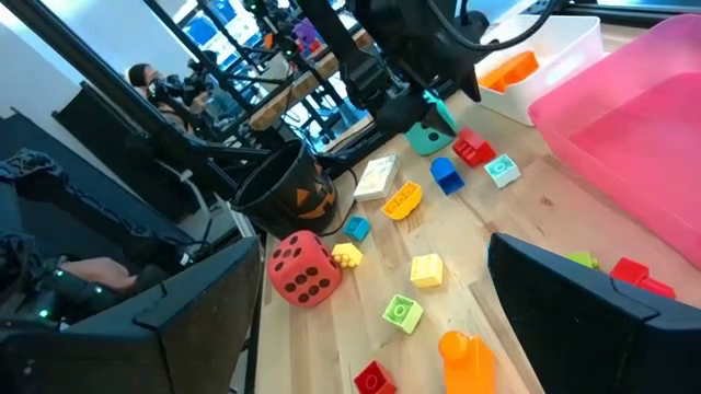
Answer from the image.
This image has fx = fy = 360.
What's the depth of the surface at x=566, y=207 in this frame?
Answer: roughly 38.7 centimetres
How much farther away does the surface at x=538, y=49 sit than the surface at x=610, y=373?
Answer: roughly 51.7 centimetres
closer one? the surface at x=588, y=190 / the surface at x=560, y=275
Answer: the surface at x=560, y=275
Measure the surface at x=560, y=275 to the surface at x=610, y=373, straight line.
Answer: roughly 2.0 centimetres
